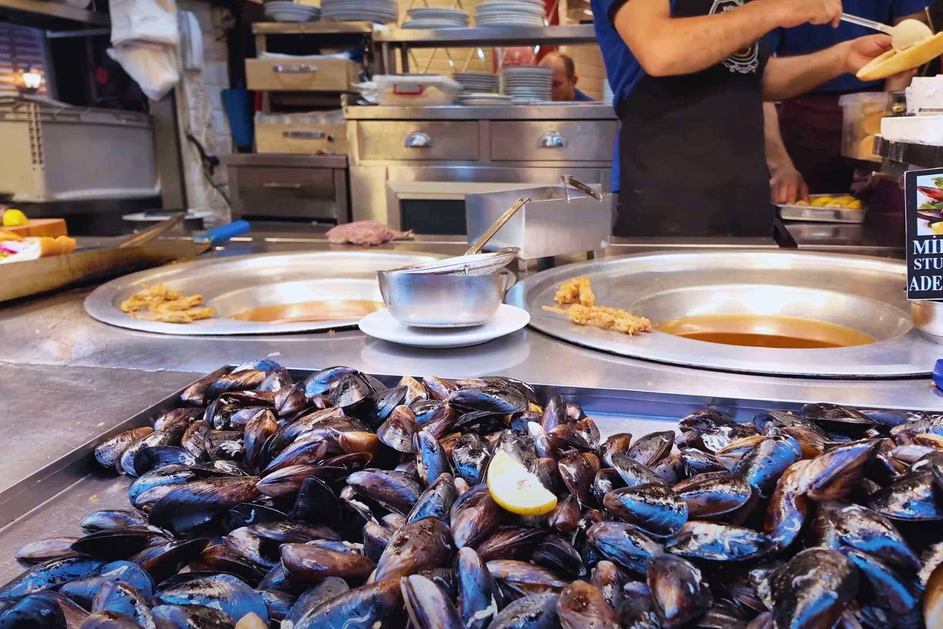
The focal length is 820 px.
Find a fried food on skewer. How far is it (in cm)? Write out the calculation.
Pixel: (605, 318)
Endpoints: (543, 307), (651, 326)
Apparent size = √((651 - 543)² + (326 - 307)²) = 110 px
Physical size ≈ 12.1 cm
Depth = focal length · physical size / apparent size = 820 · 12.1 / 110 = 90.2 cm
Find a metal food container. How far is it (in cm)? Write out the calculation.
Pixel: (543, 221)
Endpoints: (466, 217), (611, 223)
Apparent size = √((611 - 466)² + (223 - 217)²) = 145 px
Physical size ≈ 21.2 cm
Depth = focal length · physical size / apparent size = 820 · 21.2 / 145 = 119.9 cm
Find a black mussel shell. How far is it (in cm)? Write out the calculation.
Pixel: (719, 542)
Endpoints: (667, 540), (775, 545)
Apparent size = √((775 - 667)² + (545 - 540)²) = 108 px
Physical size ≈ 6.6 cm
Depth = focal length · physical size / apparent size = 820 · 6.6 / 108 = 50.1 cm
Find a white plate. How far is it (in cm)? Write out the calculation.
Pixel: (444, 335)
Endpoints: (361, 330), (526, 323)
Apparent size = √((526 - 361)² + (330 - 323)²) = 165 px
Physical size ≈ 17.2 cm
Depth = focal length · physical size / apparent size = 820 · 17.2 / 165 = 85.5 cm
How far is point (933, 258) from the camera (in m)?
0.739
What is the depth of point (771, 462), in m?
0.559
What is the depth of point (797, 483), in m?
0.529
